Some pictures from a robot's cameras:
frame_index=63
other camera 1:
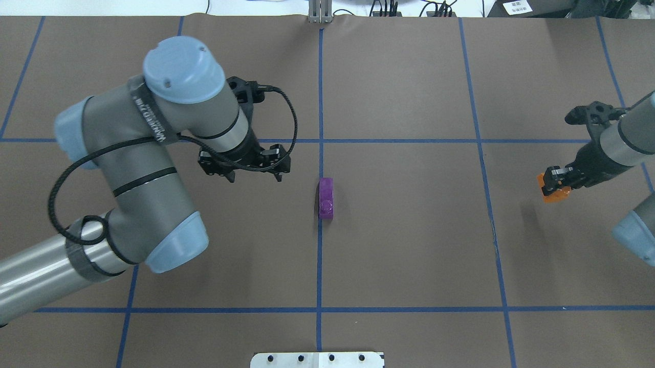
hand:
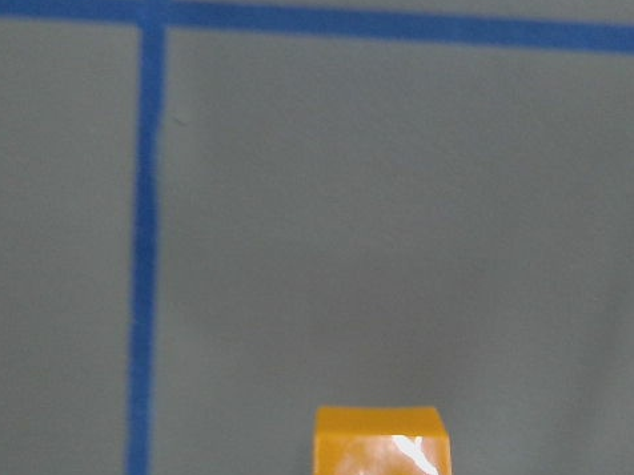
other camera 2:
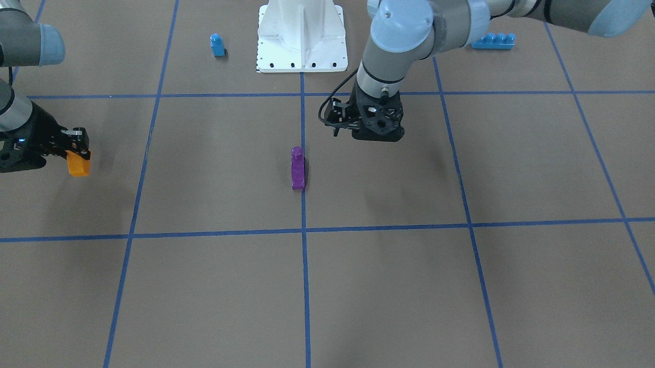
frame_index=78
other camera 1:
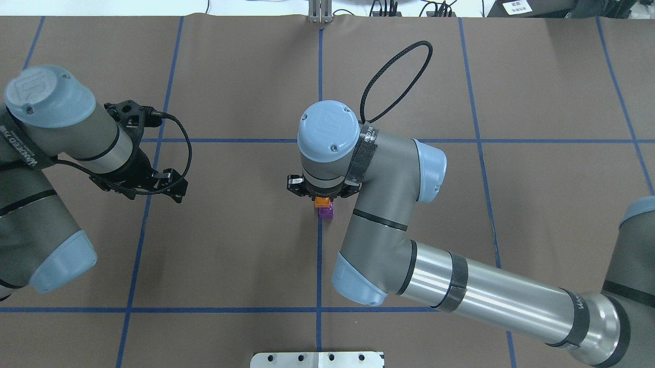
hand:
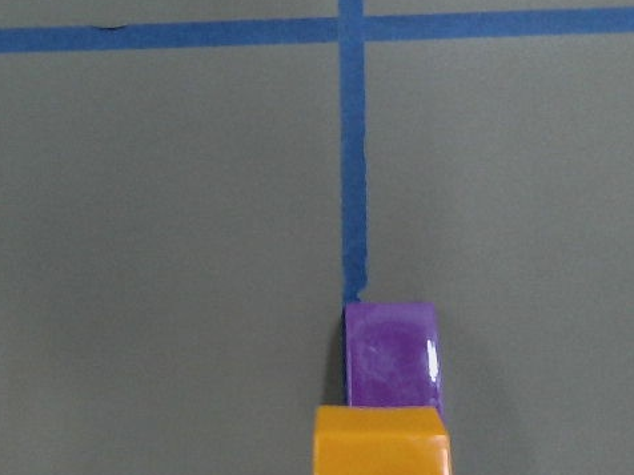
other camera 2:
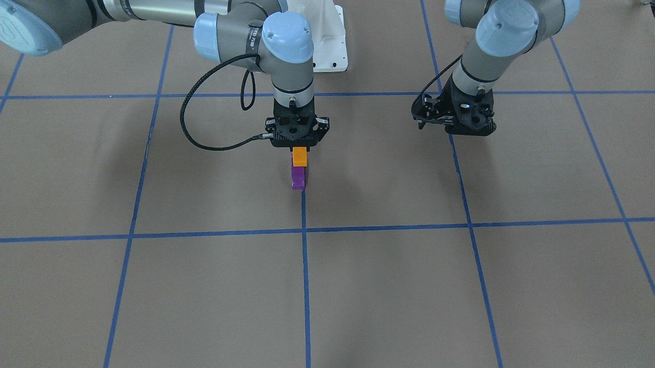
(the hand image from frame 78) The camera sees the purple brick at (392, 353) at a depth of 0.203 m.
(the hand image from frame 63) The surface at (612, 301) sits 0.223 m from the camera.
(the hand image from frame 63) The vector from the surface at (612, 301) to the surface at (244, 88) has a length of 0.156 m.
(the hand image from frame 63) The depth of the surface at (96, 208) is 0.237 m.
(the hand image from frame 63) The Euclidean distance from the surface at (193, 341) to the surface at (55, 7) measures 0.135 m.
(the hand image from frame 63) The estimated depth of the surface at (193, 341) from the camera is 0.236 m.
